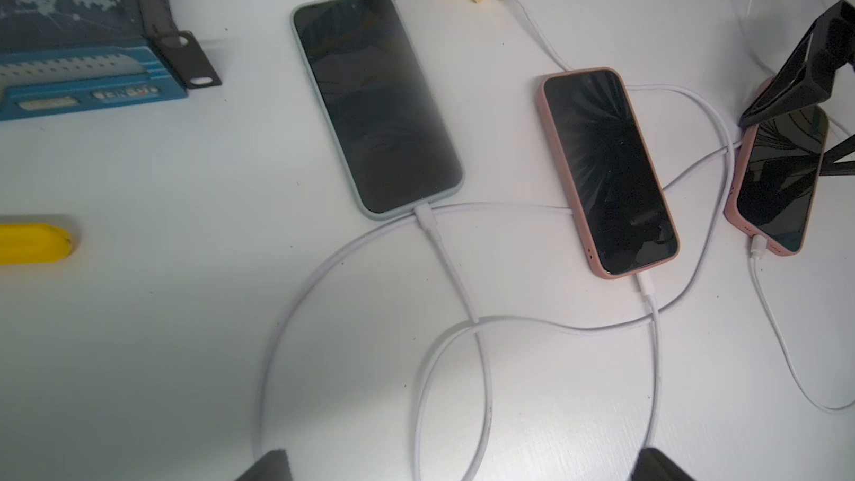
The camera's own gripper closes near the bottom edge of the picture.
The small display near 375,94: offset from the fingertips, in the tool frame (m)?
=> Left: 0.057 metres, up: 0.074 metres, forward: 0.197 metres.
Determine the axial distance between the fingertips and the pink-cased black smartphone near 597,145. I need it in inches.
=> 8.3 inches.
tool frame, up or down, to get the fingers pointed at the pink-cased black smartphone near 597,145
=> Up.
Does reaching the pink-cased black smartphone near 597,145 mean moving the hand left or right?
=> Right.
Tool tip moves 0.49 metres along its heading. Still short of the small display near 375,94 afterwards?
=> No.
